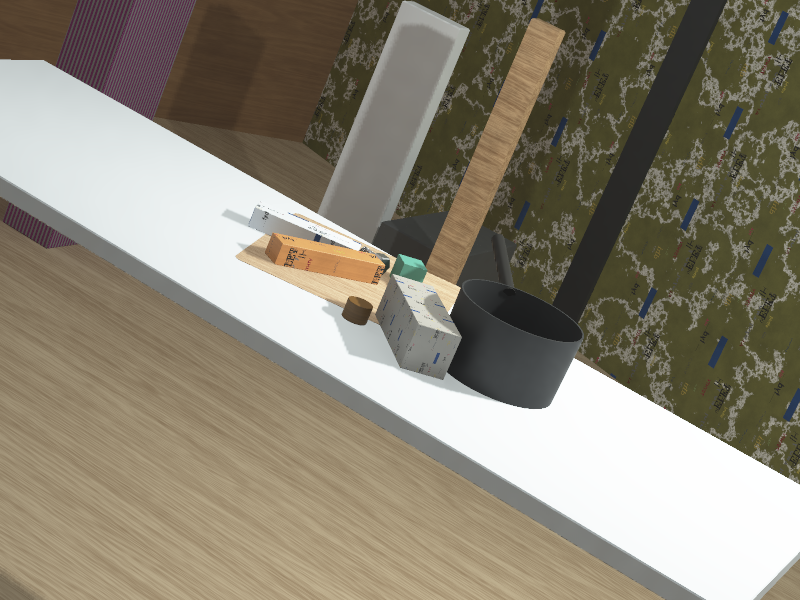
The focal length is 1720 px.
**Question:** Guess how far the block at (409, 268) is from the lens. A rough figure will do.
**Answer:** Approx. 284 centimetres

**Question:** Guess how far the box at (417, 327) is from the lens. A rough figure will do.
**Answer:** Approx. 248 centimetres

**Question:** Guess how far the cylinder at (357, 310) is from the lens. A rough figure will do.
**Answer:** Approx. 259 centimetres

**Question:** Guess how far the spot at (489, 329) is from the lens. A rough figure will do.
**Answer:** Approx. 251 centimetres

